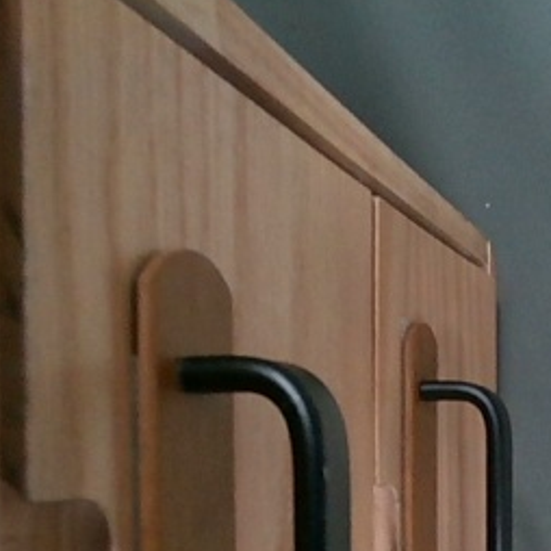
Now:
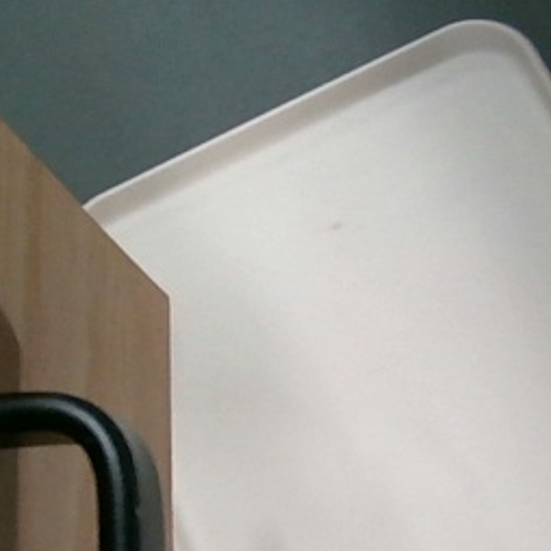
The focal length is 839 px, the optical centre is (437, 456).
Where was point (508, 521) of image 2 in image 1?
out of view
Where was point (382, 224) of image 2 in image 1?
out of view
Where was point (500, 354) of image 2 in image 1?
out of view
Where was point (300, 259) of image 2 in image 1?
out of view
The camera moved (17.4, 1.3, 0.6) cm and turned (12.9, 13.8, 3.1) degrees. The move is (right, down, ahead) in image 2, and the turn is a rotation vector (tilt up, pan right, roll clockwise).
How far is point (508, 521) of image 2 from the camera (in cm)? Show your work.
In image 1: out of view, so can't triangulate
Depth ≈ 39.4 cm
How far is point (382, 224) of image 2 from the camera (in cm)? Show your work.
In image 1: out of view, so can't triangulate
Depth ≈ 42.6 cm
